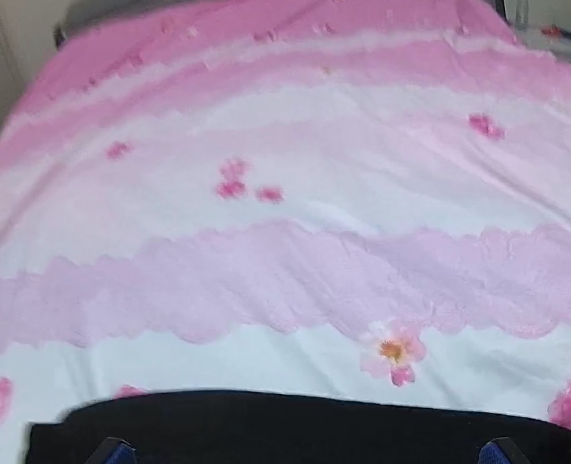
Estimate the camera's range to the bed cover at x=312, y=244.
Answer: 0.417 meters
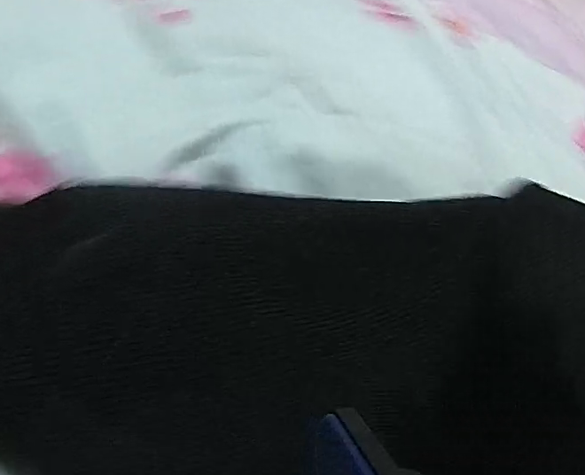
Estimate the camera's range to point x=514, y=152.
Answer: 0.362 meters
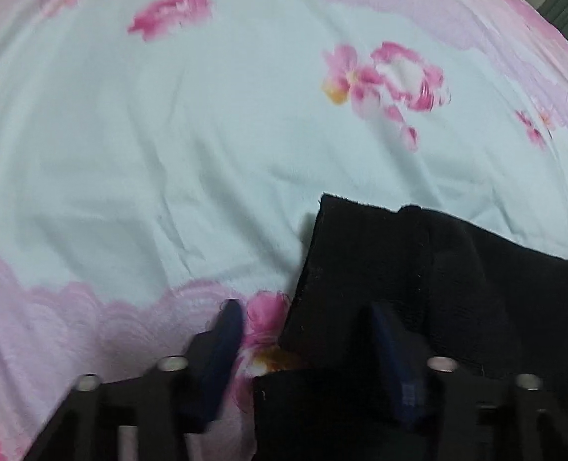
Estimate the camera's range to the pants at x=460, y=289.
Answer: 0.120 meters
